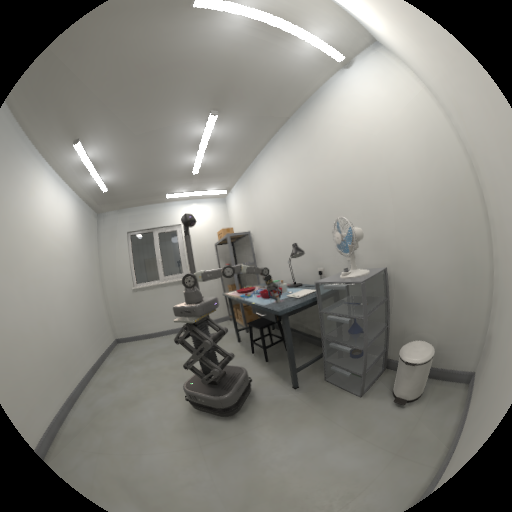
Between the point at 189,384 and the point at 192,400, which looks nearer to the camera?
the point at 192,400

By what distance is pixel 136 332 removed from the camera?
266.1cm

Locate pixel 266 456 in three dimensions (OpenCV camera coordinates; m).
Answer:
(0.059, 1.124, 0.536)

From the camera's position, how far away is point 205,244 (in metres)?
3.478

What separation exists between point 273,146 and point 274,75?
1012mm

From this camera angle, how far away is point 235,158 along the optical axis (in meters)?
2.293

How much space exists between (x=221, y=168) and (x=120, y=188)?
5.482ft

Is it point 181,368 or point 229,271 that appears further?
point 181,368

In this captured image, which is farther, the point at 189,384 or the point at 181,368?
the point at 181,368

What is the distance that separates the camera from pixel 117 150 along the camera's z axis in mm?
1326

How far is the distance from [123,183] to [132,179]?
0.594ft

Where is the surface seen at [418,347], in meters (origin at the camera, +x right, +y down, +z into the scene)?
(0.984, 0.554, 0.653)

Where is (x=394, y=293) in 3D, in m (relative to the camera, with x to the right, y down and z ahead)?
(0.991, 0.268, 0.987)

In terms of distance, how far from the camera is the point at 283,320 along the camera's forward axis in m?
1.177

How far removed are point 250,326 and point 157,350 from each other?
5.419ft

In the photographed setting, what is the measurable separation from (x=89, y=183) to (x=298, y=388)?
11.383ft

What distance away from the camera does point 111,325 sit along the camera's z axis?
244.5 centimetres

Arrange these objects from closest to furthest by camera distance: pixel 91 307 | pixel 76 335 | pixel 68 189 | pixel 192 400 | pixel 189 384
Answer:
1. pixel 192 400
2. pixel 189 384
3. pixel 76 335
4. pixel 68 189
5. pixel 91 307

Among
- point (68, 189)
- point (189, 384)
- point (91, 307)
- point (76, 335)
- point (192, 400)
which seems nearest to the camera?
point (192, 400)

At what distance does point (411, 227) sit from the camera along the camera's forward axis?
2.700ft

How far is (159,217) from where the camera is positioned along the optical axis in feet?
10.217

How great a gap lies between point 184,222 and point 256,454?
1.660 metres

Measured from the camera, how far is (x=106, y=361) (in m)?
1.681
